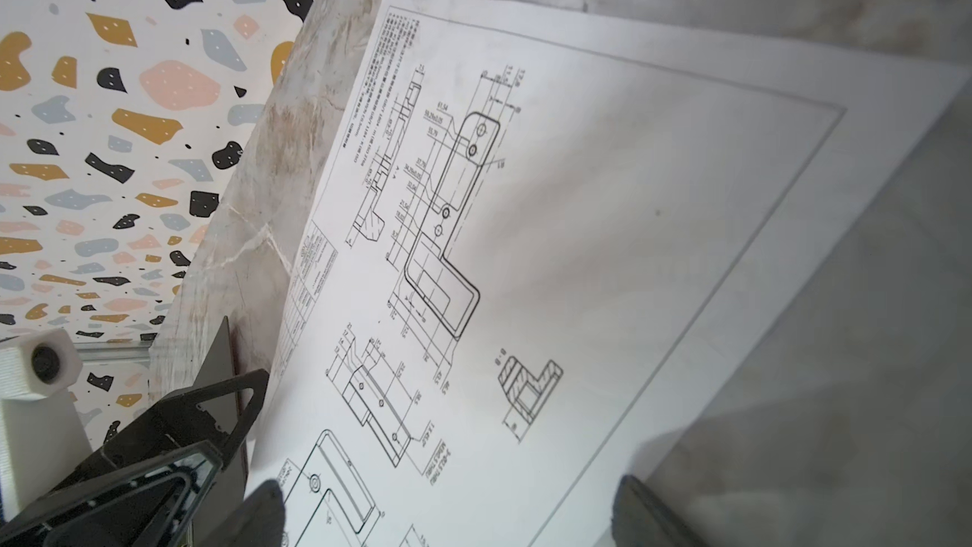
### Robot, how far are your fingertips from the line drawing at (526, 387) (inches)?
1.6

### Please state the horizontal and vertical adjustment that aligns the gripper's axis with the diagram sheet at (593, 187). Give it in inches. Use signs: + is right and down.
(1.7, -2.5)

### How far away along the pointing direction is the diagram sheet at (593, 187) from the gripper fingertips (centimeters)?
4.4

